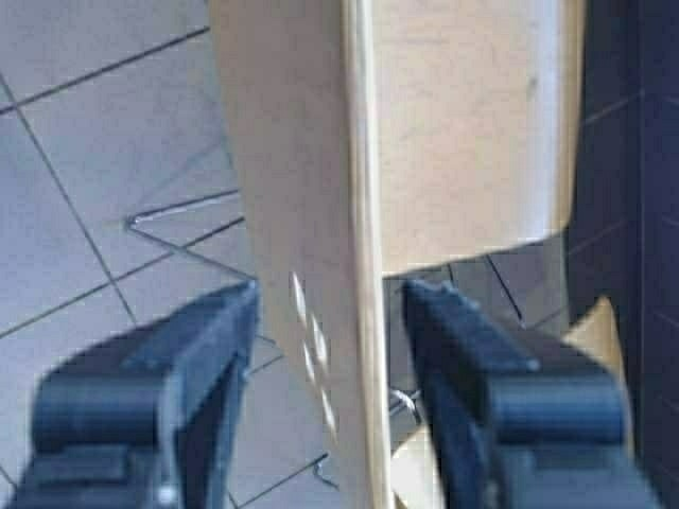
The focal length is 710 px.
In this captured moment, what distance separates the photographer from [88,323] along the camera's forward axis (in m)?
1.006

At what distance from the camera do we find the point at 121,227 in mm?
973

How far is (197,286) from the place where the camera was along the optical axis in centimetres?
106.8

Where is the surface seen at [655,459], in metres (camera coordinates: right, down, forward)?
(0.816, 0.482, 1.813)

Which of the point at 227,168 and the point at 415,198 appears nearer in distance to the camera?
the point at 415,198

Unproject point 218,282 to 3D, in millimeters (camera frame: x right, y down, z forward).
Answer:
(-186, 14, 1086)

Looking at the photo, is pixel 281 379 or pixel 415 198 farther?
pixel 281 379

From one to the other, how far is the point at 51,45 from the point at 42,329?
382 millimetres

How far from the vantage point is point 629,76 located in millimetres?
1307

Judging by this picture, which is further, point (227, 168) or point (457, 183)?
point (227, 168)

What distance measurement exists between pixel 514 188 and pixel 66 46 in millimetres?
558

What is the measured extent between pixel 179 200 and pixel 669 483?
148.7 cm

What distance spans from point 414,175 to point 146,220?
45.2 centimetres

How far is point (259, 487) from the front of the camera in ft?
4.188

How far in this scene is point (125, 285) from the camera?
3.313ft

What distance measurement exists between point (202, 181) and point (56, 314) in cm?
27.3

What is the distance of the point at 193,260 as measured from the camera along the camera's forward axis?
3.422ft

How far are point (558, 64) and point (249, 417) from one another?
2.550ft

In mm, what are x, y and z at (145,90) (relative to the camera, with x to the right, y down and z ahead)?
(-250, -238, 916)

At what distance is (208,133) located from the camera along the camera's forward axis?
977 millimetres

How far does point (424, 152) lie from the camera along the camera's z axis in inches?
26.89
